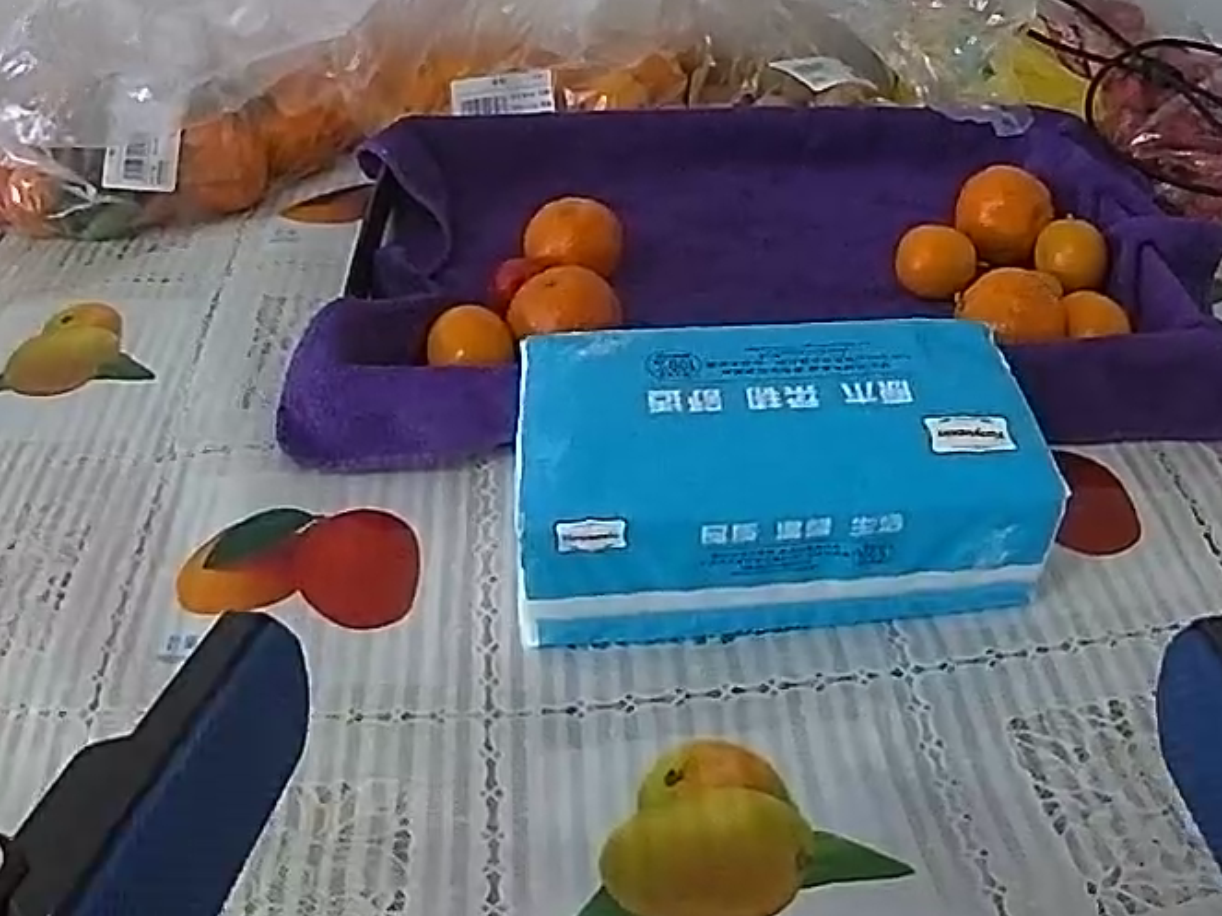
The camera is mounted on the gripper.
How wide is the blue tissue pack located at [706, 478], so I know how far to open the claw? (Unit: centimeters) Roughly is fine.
9 centimeters
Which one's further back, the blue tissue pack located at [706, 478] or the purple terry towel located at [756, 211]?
the purple terry towel
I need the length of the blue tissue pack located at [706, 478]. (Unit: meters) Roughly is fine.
0.15 meters
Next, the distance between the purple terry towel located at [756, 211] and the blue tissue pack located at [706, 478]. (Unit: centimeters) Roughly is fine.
25 centimeters
